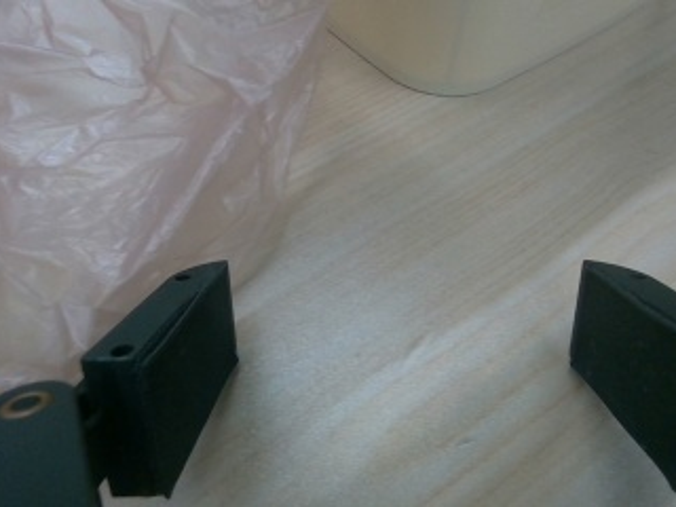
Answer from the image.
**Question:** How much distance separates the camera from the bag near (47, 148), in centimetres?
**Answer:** Roughly 14.0 centimetres

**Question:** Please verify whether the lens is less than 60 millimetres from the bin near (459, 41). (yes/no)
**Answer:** No

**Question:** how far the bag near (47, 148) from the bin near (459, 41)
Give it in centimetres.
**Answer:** Roughly 12.4 centimetres

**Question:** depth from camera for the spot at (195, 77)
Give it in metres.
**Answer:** Roughly 0.156 metres

